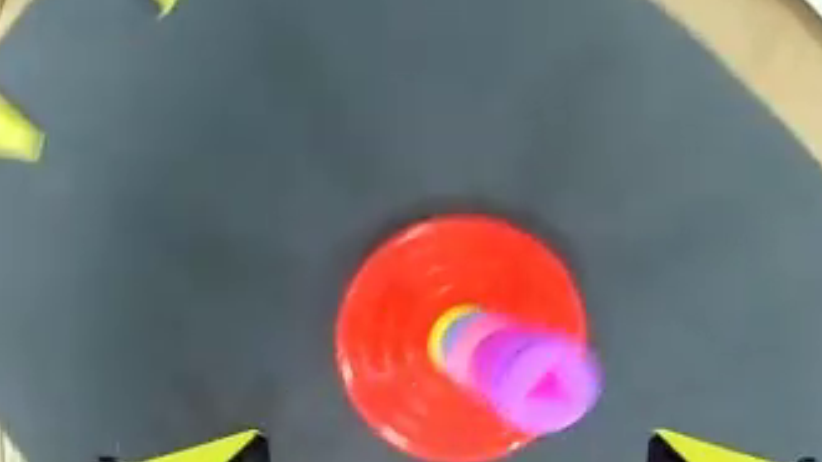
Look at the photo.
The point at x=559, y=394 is 21.2 centimeters above the tabletop.
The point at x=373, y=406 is 2.0 centimeters above the tabletop.
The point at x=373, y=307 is 1.9 centimeters above the tabletop.
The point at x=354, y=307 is 1.8 centimeters above the tabletop.
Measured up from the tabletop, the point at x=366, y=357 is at 2.0 centimeters.
